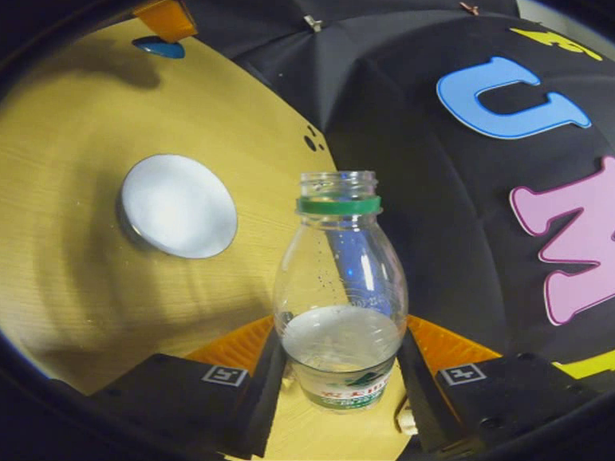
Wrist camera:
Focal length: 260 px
Prompt: The bottle width in mm?
Response: About 57 mm.

Prompt: What depth does the camera see the bottle at in mm?
Response: About 99 mm.

